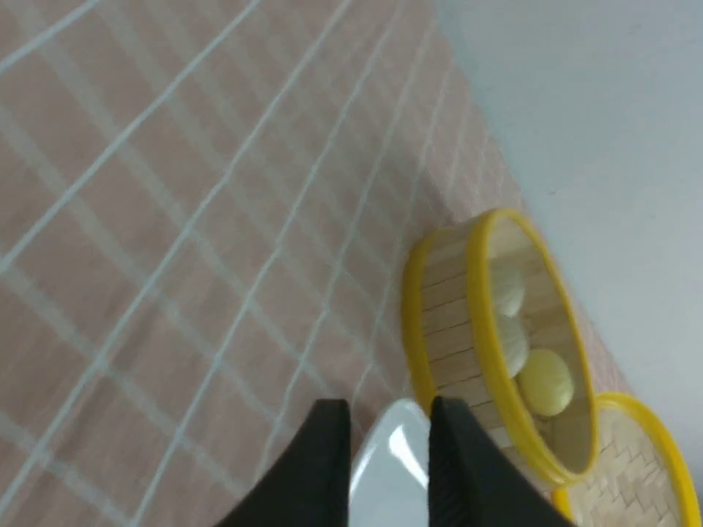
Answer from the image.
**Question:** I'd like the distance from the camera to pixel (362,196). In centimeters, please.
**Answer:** 47.3cm

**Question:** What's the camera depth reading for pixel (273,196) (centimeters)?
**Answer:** 37.8cm

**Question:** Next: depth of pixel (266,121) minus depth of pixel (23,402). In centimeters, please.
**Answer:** 16.8cm

